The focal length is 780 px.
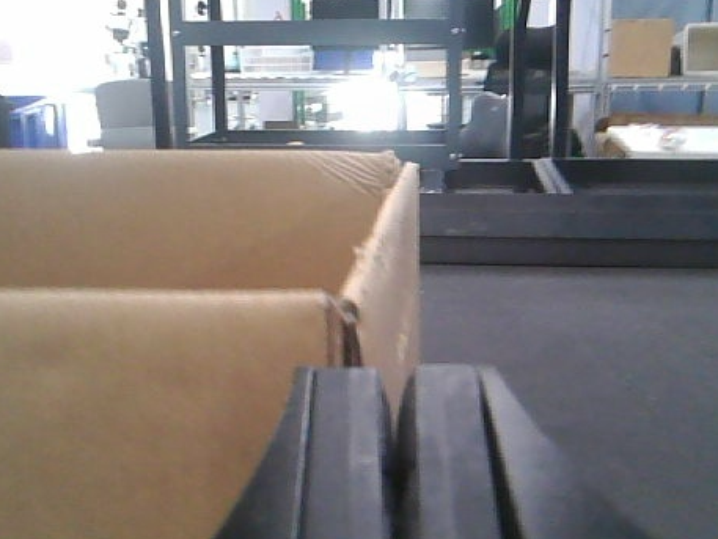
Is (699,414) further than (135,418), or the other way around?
(699,414)

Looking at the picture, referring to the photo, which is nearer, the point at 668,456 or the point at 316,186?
the point at 316,186

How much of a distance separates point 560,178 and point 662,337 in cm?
91.5

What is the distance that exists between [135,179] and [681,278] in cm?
71.5

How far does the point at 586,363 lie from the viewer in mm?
738

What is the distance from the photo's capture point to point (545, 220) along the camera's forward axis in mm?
1001

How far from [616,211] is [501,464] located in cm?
95.9

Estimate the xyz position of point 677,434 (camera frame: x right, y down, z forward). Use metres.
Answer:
(0.248, 0.128, 0.615)

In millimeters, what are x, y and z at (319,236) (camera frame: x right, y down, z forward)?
(-25, -21, 488)

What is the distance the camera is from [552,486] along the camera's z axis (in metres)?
0.084

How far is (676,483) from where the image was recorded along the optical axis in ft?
1.822

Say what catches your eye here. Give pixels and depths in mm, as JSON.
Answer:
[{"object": "carton", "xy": [88, 423], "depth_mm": 214}]

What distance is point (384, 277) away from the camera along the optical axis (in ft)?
0.925

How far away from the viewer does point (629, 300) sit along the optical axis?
88.9 centimetres

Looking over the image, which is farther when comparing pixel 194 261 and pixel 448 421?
pixel 194 261

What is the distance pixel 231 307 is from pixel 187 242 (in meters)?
0.302

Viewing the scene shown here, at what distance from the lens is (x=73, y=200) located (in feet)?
1.636

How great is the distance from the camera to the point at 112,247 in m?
0.504
